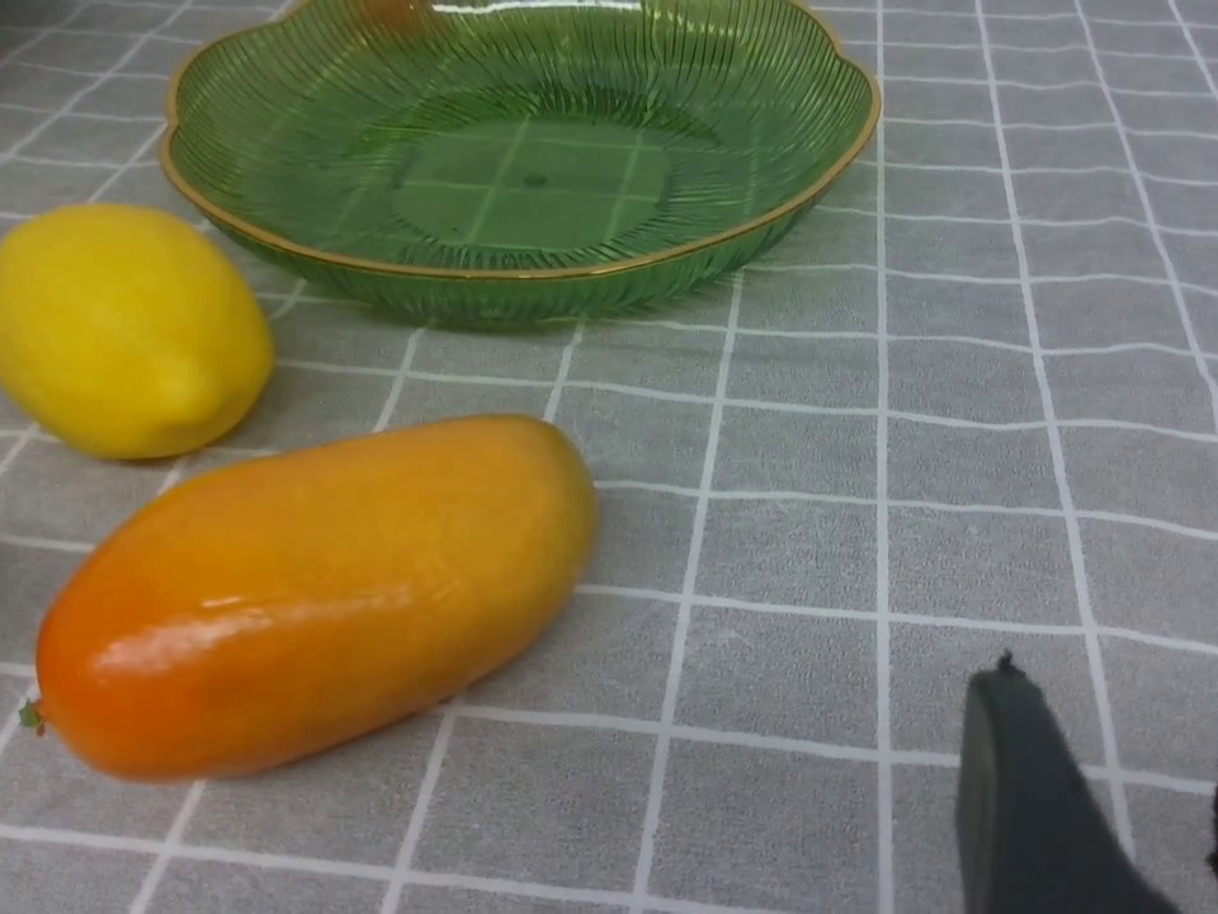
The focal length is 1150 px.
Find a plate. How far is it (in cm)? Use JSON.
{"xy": [505, 163], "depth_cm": 44.3}
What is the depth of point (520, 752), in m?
0.252
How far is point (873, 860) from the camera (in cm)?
23.5
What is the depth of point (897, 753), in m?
0.253
